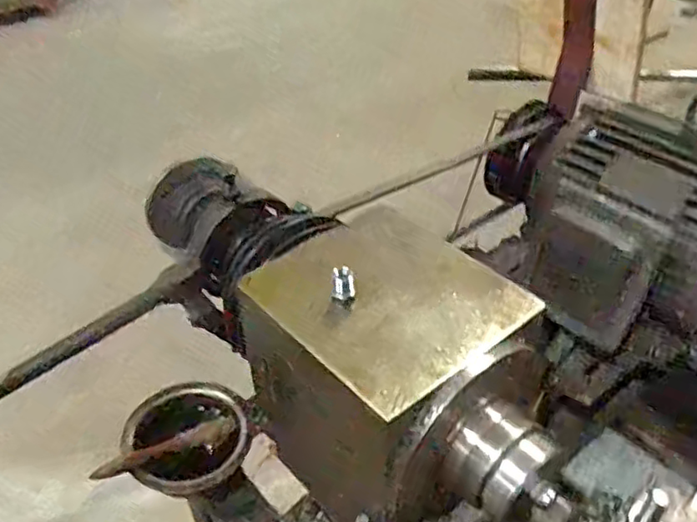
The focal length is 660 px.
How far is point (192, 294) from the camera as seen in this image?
0.638 meters

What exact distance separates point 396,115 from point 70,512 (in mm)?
997

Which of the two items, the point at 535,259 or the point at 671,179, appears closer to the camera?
the point at 671,179

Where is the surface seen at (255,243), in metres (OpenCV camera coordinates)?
(-0.094, -0.017, 0.659)

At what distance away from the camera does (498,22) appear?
3.238ft

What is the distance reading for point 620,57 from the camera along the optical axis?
0.860 metres

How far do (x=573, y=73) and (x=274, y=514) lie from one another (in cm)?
71.3

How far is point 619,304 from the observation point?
0.616 meters

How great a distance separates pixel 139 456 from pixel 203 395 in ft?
0.297

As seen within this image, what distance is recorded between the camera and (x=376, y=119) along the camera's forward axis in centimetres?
110.4

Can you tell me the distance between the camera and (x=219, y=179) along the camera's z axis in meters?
0.624

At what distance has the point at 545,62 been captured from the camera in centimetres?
99.0

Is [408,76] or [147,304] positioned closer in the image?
[147,304]

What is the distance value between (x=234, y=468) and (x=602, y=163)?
0.495 meters

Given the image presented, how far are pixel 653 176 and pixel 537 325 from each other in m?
0.188

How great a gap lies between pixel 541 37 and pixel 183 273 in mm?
655

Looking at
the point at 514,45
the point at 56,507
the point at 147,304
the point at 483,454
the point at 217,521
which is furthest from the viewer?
the point at 56,507

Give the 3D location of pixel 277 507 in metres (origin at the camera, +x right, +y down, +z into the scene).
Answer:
(-0.073, 0.255, 0.668)

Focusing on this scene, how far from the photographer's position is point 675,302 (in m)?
0.637

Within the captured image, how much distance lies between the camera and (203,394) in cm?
71.4

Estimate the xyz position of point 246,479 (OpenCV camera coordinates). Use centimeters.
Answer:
(-10.7, 23.0, 68.1)

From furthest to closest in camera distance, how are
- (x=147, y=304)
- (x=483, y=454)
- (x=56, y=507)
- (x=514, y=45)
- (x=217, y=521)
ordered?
1. (x=56, y=507)
2. (x=514, y=45)
3. (x=217, y=521)
4. (x=147, y=304)
5. (x=483, y=454)

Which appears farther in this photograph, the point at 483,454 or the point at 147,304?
the point at 147,304
